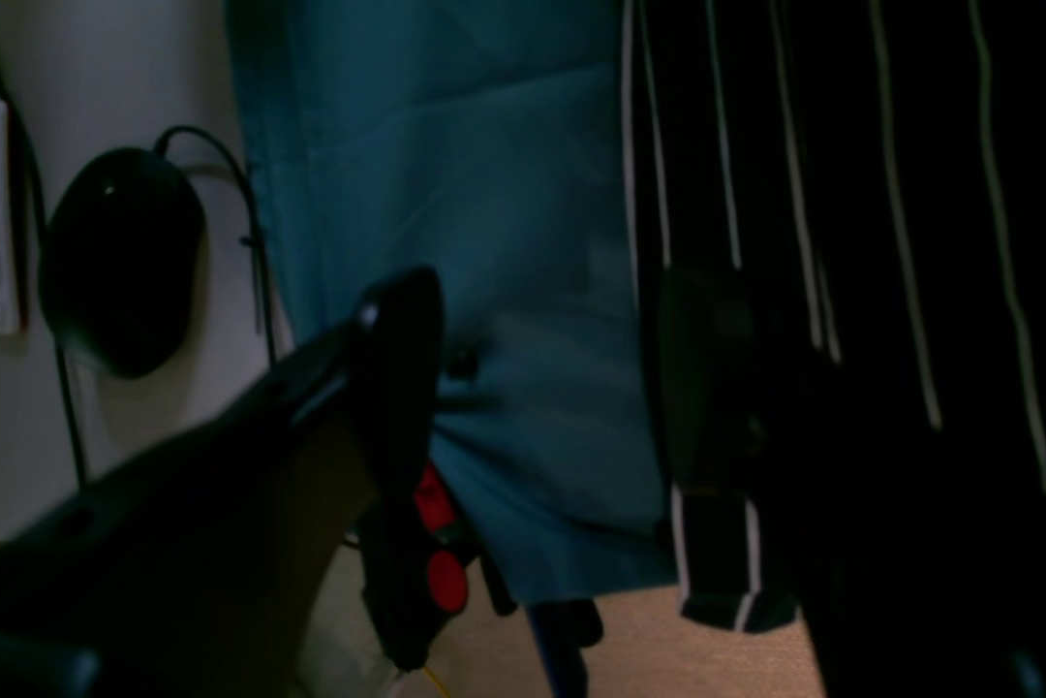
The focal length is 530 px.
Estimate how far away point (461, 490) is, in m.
0.22
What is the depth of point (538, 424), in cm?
21.3
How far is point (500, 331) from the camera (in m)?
0.21
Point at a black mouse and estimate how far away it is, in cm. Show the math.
Pixel: (121, 236)
Edge pixels: (101, 369), (136, 148)
Apparent span = √((136 - 101)² + (369 - 148)²) = 224 px
Real span ≈ 10.5 cm
Depth = focal length · real span / apparent span = 530 · 10.5 / 224 = 24.8 cm
